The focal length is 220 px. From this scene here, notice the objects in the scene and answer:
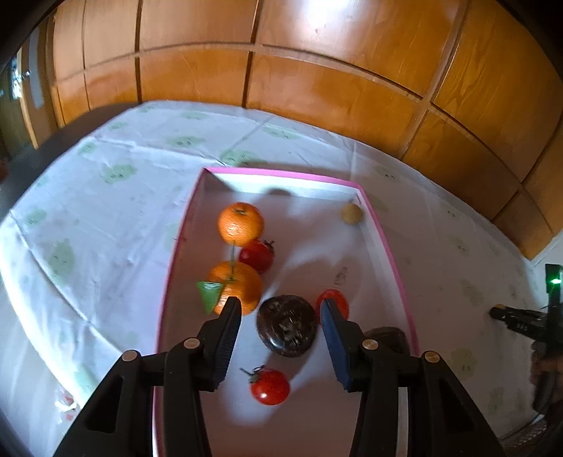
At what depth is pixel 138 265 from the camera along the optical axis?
0.540 feet

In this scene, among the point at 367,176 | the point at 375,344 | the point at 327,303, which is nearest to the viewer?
the point at 375,344

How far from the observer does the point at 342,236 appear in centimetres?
22.2

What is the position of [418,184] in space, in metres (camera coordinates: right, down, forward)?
(0.280, -0.123, 0.358)

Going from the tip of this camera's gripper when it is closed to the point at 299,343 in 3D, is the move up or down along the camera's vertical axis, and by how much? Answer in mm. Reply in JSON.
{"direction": "down", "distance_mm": 28}

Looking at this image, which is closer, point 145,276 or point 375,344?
point 375,344

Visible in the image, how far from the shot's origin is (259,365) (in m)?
0.136

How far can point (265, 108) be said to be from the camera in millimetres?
421

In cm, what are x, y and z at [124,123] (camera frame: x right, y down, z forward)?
(-34.5, -27.2, 33.0)

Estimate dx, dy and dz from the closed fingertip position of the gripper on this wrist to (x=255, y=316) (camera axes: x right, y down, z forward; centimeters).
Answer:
(-1.8, 1.9, 2.8)

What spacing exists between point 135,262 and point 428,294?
0.311m

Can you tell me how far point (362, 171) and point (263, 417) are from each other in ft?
1.153

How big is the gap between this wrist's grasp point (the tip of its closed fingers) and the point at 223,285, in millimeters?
36

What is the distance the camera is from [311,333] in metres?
0.135

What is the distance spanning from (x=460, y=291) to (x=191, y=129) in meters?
0.501

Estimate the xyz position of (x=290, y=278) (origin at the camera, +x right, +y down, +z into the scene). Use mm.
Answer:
(9, 28, 183)

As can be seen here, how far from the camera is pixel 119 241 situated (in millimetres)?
174

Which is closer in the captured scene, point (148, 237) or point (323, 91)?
point (148, 237)

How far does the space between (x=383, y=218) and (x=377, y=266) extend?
0.094 meters

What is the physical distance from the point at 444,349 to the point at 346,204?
0.665 ft

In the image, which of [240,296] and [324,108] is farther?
[324,108]

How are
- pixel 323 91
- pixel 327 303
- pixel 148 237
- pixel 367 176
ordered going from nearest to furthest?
pixel 327 303 → pixel 148 237 → pixel 367 176 → pixel 323 91

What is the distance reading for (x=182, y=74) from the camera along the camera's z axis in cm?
38.0

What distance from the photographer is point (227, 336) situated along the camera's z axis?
8.5 cm

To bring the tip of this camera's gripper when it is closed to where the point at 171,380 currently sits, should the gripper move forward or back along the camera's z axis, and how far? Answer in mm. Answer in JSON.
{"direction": "back", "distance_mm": 79}

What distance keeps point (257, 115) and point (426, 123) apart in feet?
1.189

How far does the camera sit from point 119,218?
191 mm
